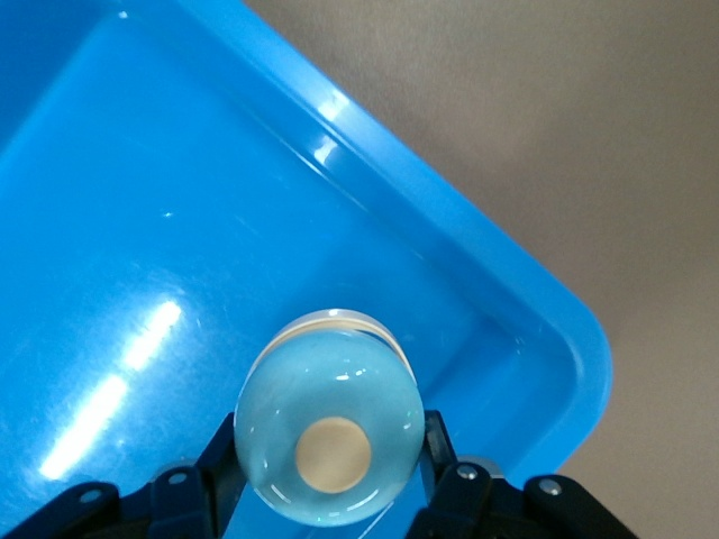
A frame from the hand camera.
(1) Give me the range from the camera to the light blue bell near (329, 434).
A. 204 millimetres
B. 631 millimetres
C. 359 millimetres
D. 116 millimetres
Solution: D
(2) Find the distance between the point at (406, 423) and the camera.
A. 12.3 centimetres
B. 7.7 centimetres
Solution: A
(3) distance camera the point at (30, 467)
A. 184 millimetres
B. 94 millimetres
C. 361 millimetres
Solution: A
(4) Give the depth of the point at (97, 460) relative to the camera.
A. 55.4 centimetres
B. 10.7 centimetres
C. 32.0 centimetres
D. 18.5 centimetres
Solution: D
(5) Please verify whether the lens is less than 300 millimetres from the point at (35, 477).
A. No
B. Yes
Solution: B
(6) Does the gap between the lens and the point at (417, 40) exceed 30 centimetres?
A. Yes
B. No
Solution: B
